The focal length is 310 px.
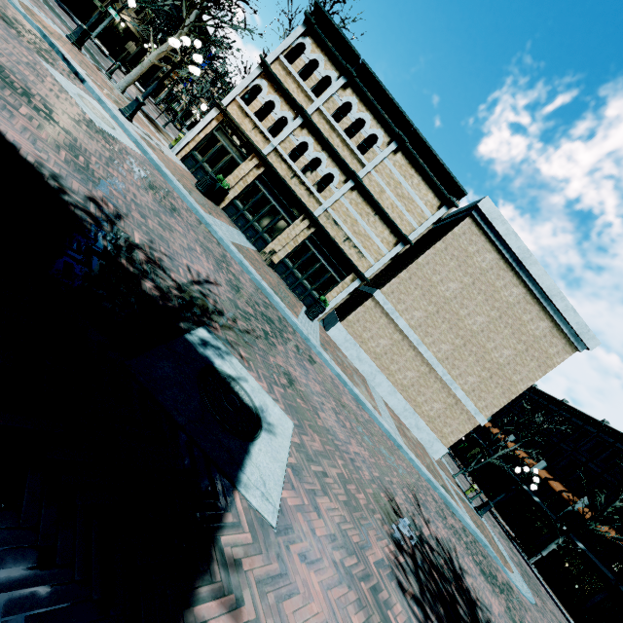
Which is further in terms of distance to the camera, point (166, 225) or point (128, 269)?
point (166, 225)

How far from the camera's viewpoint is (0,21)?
7.03m

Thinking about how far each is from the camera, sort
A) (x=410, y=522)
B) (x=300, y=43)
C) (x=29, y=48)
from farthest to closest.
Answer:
1. (x=300, y=43)
2. (x=29, y=48)
3. (x=410, y=522)

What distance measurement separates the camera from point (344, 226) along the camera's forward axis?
15.9 meters

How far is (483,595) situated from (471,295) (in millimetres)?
12487

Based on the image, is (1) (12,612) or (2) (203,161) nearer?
(1) (12,612)

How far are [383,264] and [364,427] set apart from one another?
9323 mm

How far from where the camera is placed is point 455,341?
16.5 metres

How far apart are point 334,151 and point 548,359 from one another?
15.5m

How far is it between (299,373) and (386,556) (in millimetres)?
3715

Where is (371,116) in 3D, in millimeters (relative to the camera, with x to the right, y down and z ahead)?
(2923, -9531, 15211)

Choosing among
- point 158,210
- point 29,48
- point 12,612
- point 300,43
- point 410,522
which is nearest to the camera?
point 12,612

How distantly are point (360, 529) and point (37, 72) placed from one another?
10.7 metres

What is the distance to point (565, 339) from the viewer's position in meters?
16.3

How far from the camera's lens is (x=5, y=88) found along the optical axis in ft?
15.6

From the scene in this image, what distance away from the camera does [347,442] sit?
6543 millimetres

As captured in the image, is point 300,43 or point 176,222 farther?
point 300,43

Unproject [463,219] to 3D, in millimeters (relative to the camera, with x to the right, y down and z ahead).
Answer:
(7840, -4734, 16031)

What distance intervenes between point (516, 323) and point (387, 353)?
684 centimetres

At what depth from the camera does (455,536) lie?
28.6 feet

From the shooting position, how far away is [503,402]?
16.8 meters

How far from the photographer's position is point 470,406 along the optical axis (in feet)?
55.1

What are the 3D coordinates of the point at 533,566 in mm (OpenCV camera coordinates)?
(15564, 17812, 21797)
